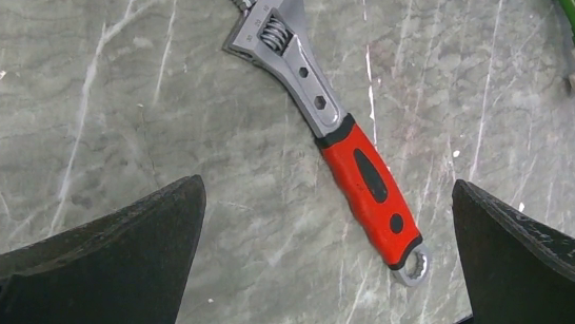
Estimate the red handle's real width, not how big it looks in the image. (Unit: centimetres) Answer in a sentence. That'd be about 3.4 cm.
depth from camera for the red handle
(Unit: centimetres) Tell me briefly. About 28.6 cm.
